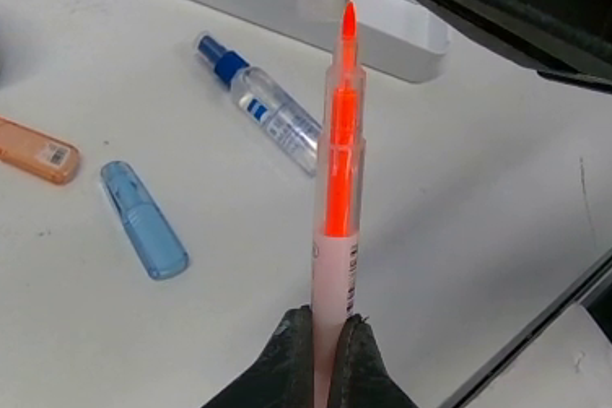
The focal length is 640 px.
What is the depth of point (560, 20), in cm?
12.9
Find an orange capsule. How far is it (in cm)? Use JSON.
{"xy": [5, 142], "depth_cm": 38.9}
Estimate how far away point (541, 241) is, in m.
0.557
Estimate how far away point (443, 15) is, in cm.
14.7
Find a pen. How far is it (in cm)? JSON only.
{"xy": [337, 173], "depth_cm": 12.8}
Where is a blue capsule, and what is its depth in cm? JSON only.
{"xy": [144, 218], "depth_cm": 40.5}
